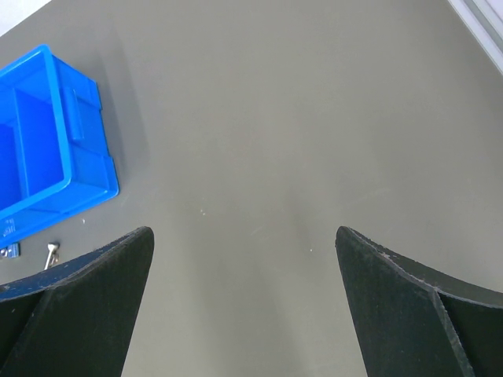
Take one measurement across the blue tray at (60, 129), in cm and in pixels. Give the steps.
Real span ≈ 21.1 cm
Opposite edges: (59, 60), (59, 221)
Span in the image = 221 − 60 = 161 px
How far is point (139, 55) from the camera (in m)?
0.444
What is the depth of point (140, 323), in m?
0.369
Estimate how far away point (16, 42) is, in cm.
53.9
